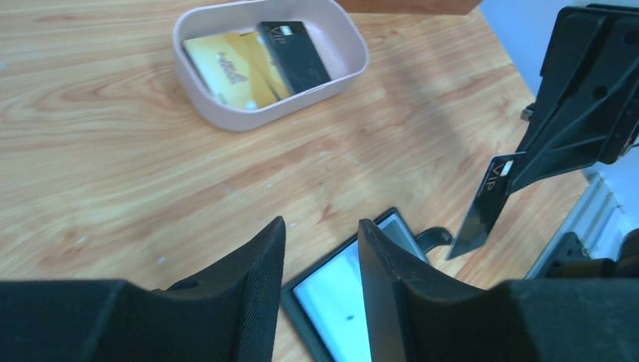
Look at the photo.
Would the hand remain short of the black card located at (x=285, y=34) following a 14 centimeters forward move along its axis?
Yes

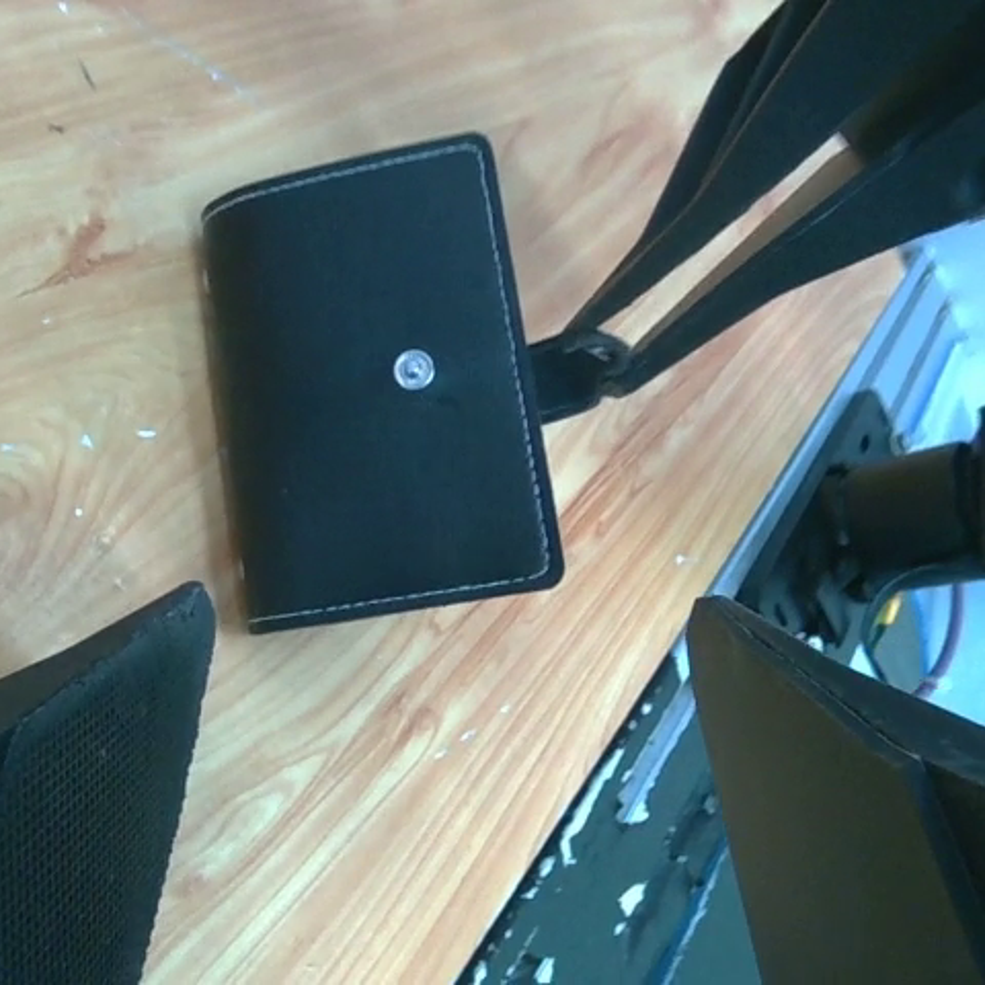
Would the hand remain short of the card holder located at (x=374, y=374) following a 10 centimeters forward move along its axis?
No

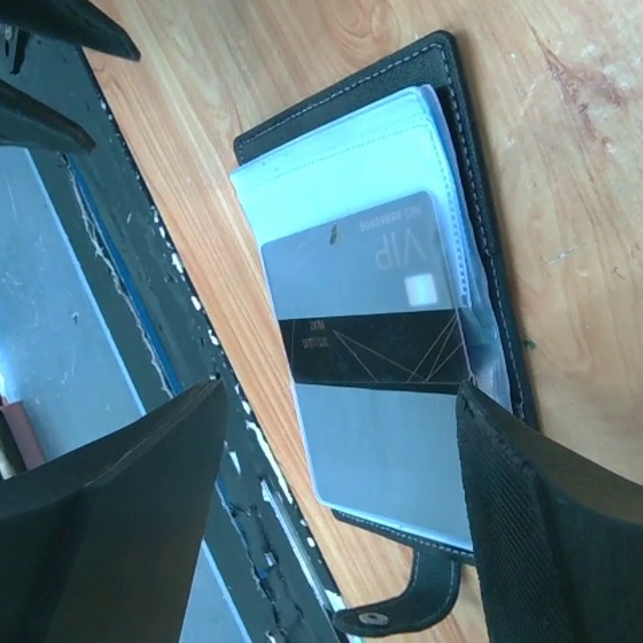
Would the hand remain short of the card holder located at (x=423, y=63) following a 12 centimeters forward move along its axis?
No

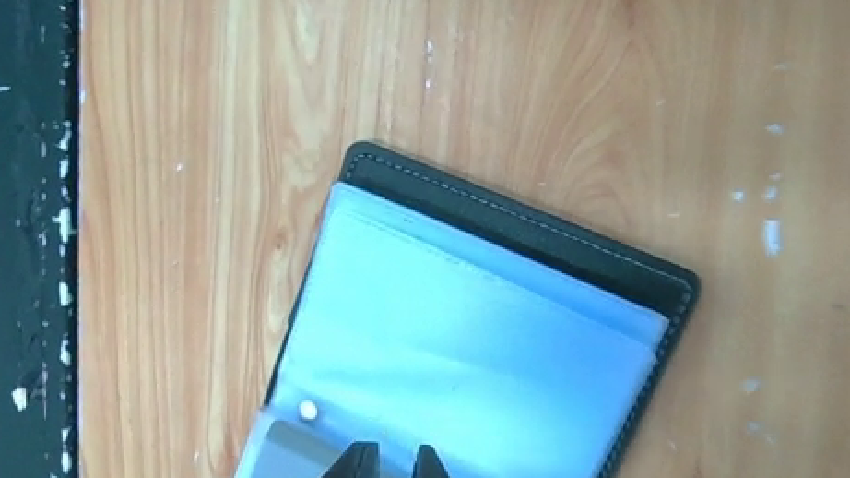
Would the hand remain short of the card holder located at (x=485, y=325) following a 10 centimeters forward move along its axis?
No

